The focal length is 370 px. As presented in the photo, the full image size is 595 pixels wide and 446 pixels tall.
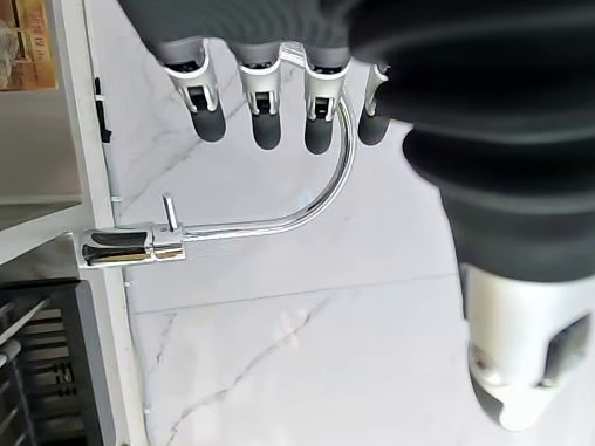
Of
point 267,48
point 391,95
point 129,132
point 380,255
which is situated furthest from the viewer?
point 380,255

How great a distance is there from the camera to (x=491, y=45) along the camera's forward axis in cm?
5.0

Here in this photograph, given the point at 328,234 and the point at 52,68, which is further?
the point at 328,234

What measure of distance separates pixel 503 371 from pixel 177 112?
0.505 meters

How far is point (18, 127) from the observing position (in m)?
0.375

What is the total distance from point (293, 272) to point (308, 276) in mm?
27

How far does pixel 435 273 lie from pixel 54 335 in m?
0.533

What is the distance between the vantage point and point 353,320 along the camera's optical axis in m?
0.608

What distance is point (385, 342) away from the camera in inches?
24.55

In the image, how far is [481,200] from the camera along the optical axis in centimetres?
5.7

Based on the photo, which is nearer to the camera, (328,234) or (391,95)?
(391,95)

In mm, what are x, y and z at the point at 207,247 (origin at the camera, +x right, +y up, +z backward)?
(-131, -36, -542)

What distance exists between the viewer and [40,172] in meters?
0.383

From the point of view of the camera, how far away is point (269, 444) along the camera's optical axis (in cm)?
62.3

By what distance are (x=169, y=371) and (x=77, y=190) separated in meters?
0.310

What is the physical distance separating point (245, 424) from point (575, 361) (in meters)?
0.630

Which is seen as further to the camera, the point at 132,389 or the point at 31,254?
the point at 132,389

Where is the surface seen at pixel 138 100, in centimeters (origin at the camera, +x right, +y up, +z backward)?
(-20.6, 16.0, -48.9)

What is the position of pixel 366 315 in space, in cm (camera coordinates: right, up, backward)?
(11.6, -15.8, -60.9)

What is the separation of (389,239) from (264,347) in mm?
269

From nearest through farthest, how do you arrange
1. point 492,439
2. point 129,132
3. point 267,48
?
point 267,48, point 129,132, point 492,439

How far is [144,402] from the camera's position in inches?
22.18

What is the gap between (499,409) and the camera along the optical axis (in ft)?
0.300
